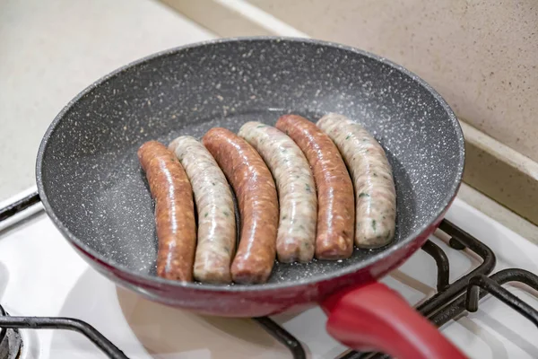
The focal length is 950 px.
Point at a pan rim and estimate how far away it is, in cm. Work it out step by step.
Location: (280, 284)
Opposite edges: (39, 187), (463, 165)
Size in pixels = √((463 − 39)² + (187 − 165)²) = 425 px
Real size ≈ 26.3 cm
Distance from the camera = focal length × real size / size in pixels = 950 × 26.3 / 425 = 58.8 cm
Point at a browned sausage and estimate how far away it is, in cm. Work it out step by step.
Location: (249, 203)
Opposite edges: (229, 131), (264, 282)
Size in pixels = √((264 − 229)² + (282 − 131)²) = 155 px
Real size ≈ 10.5 cm
Distance from the camera = focal length × real size / size in pixels = 950 × 10.5 / 155 = 64.4 cm
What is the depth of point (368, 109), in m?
0.758
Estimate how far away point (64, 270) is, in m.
0.690
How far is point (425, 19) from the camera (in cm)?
73.7
